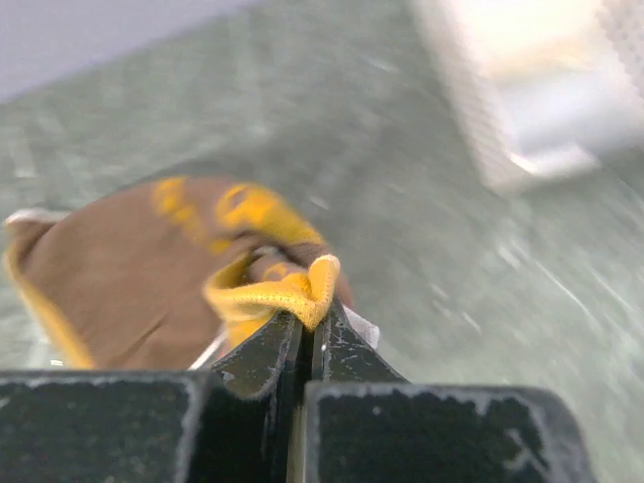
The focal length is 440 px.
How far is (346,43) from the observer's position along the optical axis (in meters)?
0.480

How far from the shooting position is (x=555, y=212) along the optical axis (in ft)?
1.406

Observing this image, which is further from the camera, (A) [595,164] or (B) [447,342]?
(A) [595,164]

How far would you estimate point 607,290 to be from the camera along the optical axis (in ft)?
1.340

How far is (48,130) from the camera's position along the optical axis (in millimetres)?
462

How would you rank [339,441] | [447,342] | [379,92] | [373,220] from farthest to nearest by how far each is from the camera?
1. [379,92]
2. [373,220]
3. [447,342]
4. [339,441]

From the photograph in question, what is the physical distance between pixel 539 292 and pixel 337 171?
0.756 feet

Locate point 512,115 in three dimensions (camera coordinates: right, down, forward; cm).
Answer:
(20.1, -13.3, 45.0)

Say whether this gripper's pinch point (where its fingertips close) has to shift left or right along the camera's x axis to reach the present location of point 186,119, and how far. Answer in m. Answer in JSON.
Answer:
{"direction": "left", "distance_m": 0.141}

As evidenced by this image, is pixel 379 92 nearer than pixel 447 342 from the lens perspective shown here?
No

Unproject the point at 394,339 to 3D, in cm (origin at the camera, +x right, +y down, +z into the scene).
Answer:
(6.8, 9.1, 40.2)

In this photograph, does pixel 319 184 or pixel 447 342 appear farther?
pixel 319 184

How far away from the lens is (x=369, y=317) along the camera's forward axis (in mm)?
407

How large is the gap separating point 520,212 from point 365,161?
0.539 feet

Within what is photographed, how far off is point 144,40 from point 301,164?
0.229 metres

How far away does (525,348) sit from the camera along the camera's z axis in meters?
0.397

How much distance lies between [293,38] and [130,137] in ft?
0.676

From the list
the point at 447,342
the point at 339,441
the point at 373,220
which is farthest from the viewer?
the point at 373,220

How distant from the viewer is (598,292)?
40.8 cm

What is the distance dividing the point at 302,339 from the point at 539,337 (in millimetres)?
372

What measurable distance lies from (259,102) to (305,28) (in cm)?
10.4

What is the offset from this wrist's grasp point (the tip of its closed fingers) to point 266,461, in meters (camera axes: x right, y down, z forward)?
(-0.006, 0.012, -0.090)

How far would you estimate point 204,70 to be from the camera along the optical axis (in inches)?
18.70

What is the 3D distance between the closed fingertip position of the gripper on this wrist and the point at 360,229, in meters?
0.284

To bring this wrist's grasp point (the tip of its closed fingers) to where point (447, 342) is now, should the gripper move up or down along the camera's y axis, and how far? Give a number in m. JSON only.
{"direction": "down", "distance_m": 0.076}

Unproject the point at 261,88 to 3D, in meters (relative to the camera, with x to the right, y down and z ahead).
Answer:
(-0.065, -0.165, 0.469)

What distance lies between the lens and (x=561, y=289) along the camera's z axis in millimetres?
410
